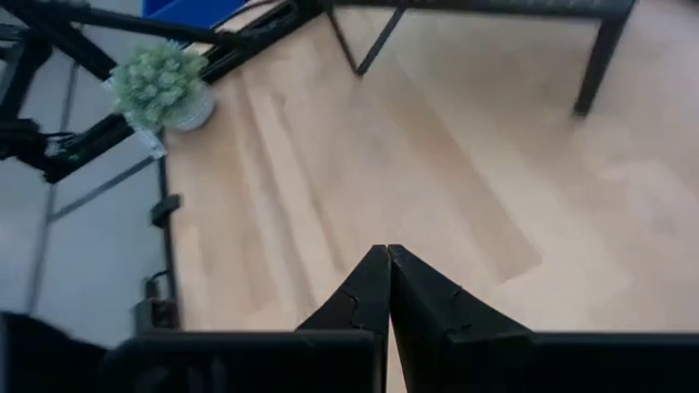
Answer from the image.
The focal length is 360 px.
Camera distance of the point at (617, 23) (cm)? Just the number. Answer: 27.7
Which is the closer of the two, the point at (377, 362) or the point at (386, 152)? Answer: point at (377, 362)
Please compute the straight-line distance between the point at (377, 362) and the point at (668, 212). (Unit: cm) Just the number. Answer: 40.2
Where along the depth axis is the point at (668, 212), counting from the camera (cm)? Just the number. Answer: 31.7
